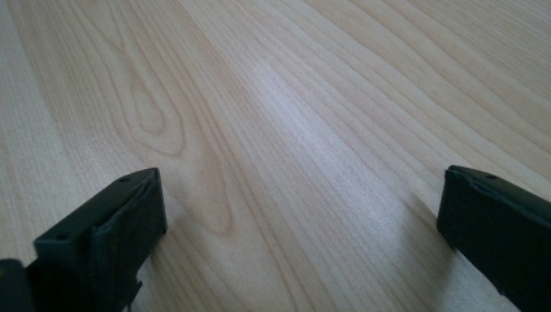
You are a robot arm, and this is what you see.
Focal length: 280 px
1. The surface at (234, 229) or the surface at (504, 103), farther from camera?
That would be the surface at (504, 103).
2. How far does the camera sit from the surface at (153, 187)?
Around 7.5 cm.
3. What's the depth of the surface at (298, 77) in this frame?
Roughly 12.6 cm.
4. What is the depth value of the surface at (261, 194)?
Estimated at 10.1 cm.
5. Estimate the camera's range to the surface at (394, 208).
The depth is 9.8 cm.
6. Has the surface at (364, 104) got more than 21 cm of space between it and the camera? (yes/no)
no
